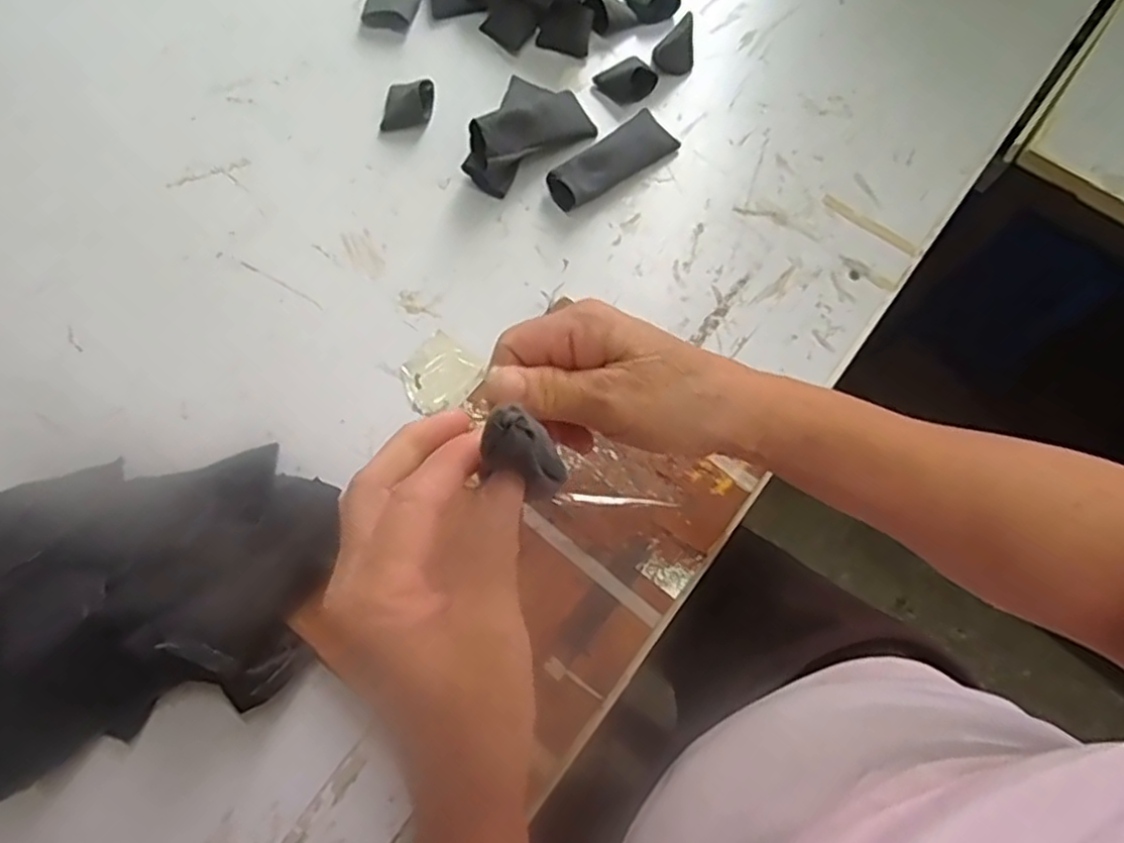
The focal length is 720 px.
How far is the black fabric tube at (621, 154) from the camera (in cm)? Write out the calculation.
Edge pixels: (553, 201), (663, 127)
True size ≈ 9.9 cm
Size in pixels = √((663 − 553)² + (201 − 127)²) = 133 px
Distance from the camera = focal length × true size / size in pixels = 720 × 9.9 / 133 = 53.6 cm
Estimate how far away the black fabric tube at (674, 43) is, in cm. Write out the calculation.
Edge pixels: (685, 13), (685, 74)
True size ≈ 4.9 cm
Size in pixels = 74 − 13 = 61 px
Distance from the camera = focal length × true size / size in pixels = 720 × 4.9 / 61 = 57.8 cm
